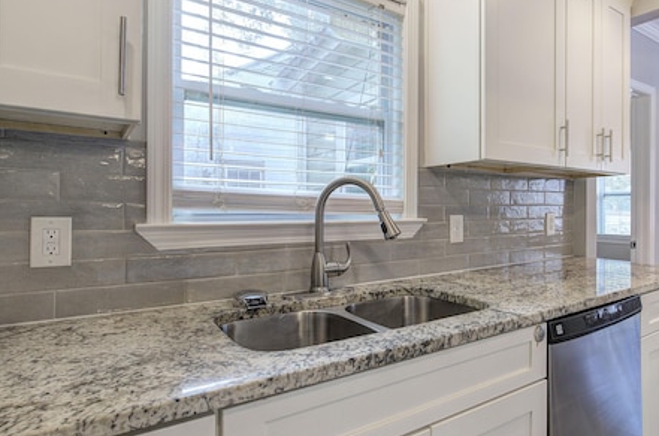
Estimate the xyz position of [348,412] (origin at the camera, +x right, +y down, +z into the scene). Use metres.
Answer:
(0.04, 0.39, 0.85)

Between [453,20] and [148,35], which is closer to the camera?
[148,35]

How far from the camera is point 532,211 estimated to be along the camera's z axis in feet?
6.96

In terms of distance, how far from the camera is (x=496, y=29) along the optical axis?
1494mm

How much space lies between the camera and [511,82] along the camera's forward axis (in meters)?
1.54

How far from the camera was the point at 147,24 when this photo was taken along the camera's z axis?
1.24 meters

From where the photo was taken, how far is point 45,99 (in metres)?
0.91

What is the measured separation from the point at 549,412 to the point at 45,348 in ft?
4.26

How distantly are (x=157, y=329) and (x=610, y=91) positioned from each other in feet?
7.08

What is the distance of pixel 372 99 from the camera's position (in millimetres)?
1665

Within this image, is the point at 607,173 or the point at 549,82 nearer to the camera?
the point at 549,82

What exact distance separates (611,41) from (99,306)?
7.83 ft

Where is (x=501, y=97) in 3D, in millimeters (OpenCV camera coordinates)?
(663, -462, 1518)

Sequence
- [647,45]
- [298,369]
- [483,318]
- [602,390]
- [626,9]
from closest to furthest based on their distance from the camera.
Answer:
[298,369] → [483,318] → [602,390] → [626,9] → [647,45]

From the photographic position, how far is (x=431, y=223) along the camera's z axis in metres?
1.78

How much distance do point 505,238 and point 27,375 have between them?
6.12 feet

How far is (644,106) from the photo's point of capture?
2843 millimetres

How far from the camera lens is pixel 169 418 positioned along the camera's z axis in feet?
2.23

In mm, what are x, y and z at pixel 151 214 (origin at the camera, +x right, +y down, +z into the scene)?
(-492, -12, 1251)

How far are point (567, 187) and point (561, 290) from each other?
3.77 ft

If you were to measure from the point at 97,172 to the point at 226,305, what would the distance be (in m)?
0.51

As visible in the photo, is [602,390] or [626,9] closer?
[602,390]

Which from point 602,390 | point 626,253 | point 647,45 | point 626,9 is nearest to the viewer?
point 602,390
